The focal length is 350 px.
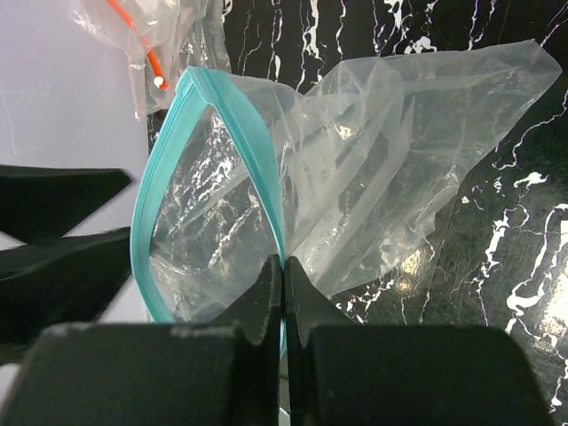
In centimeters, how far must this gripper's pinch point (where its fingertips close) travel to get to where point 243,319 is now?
6.8

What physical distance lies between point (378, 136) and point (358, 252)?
136 millimetres

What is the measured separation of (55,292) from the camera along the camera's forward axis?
16.9cm

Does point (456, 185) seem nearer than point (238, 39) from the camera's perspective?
Yes

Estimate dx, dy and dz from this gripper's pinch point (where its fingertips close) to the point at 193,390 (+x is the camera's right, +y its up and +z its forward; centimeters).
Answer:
(-0.8, 0.2, -11.5)

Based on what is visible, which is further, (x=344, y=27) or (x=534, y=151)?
(x=344, y=27)

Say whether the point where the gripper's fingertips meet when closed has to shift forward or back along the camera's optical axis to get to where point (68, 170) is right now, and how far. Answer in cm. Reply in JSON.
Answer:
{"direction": "forward", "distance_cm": 5.9}

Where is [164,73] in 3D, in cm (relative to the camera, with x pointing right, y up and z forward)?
(-20.0, 23.3, 56.1)

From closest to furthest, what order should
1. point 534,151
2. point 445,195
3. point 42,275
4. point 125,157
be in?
point 42,275, point 534,151, point 445,195, point 125,157

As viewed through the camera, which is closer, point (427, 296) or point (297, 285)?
point (297, 285)

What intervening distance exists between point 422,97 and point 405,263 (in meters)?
0.170

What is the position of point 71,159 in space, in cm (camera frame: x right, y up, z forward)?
(-40.9, 10.9, 65.2)

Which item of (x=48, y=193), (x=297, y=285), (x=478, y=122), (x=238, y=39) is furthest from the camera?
(x=238, y=39)

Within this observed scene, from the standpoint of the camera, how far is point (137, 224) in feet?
0.603

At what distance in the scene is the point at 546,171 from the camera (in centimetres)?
27.3

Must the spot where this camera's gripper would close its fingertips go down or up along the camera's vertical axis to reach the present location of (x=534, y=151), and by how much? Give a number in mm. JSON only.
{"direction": "up", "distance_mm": 72}

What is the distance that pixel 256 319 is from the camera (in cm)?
8.2

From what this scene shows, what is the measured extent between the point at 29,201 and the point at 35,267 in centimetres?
6.4

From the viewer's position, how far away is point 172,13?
1.610ft

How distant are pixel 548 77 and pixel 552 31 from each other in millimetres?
32

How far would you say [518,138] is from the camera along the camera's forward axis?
280mm

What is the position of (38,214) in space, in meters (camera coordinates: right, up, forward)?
(-0.149, 0.002, 0.206)

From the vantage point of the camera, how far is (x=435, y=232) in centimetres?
34.4

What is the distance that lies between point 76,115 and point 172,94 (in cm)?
22.7

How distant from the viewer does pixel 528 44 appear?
264 millimetres

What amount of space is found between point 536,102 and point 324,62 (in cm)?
21.1

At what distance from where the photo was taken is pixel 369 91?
373 mm
